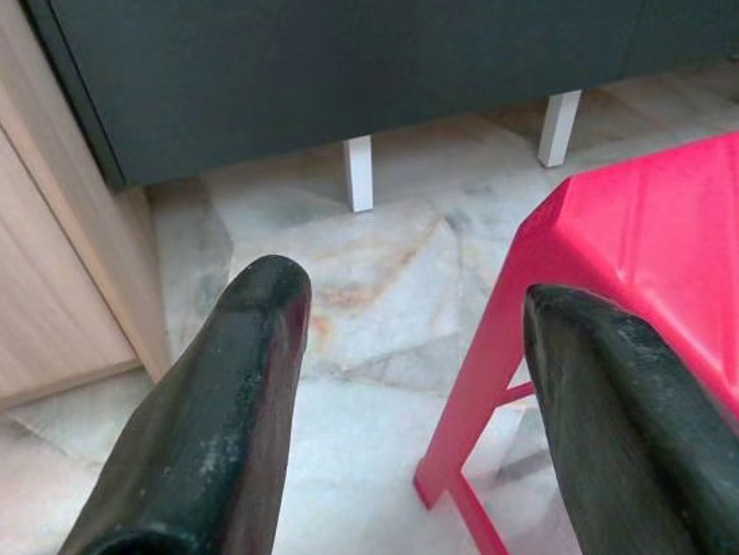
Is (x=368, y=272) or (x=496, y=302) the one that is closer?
(x=496, y=302)

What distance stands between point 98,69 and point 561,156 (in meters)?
0.810

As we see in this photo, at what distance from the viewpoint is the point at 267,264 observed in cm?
9.7

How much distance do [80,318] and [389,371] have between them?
1.265 ft

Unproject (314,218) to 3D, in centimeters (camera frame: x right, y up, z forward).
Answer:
(-9.8, 10.3, 97.0)

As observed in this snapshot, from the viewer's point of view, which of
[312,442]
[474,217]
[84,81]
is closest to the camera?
[84,81]

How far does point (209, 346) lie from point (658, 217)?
0.283 metres

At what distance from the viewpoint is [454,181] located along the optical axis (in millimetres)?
1031

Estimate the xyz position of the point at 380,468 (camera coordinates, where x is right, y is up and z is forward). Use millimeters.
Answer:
(13, -228, 662)

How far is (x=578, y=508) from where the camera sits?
0.256 feet

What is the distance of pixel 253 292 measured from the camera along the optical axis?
3.26 inches

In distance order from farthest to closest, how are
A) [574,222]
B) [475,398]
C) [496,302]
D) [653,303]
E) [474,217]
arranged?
[474,217]
[475,398]
[496,302]
[574,222]
[653,303]

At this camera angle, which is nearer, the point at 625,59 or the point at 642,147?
the point at 625,59

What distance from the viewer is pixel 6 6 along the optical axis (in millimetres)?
470

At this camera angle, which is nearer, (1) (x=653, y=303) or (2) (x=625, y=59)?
(1) (x=653, y=303)

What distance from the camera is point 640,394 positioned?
0.211 ft

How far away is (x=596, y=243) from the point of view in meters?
0.281

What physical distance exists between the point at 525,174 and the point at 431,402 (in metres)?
0.530

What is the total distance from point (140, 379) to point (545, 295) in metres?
0.748

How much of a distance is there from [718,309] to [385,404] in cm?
51.9

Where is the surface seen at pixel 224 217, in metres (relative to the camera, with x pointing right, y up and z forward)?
(-0.259, 0.107, 0.977)

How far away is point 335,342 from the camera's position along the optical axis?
790mm

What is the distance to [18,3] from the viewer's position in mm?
503
